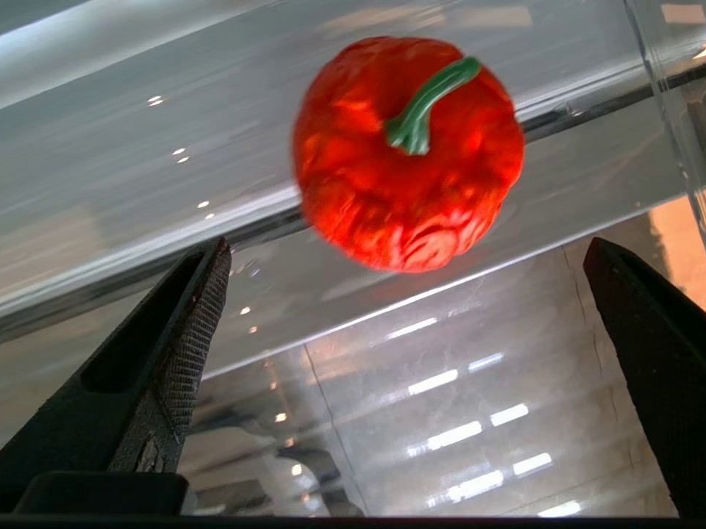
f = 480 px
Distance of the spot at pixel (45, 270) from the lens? The depth is 22.6 cm.
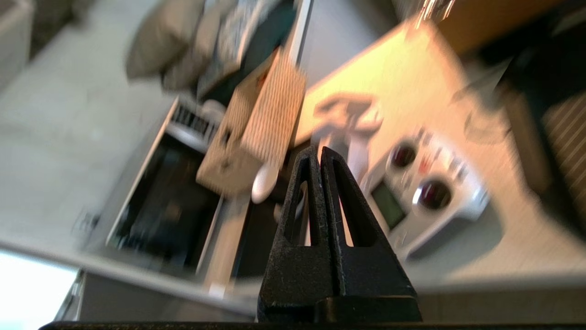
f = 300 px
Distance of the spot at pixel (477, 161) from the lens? The depth is 47.4 cm.
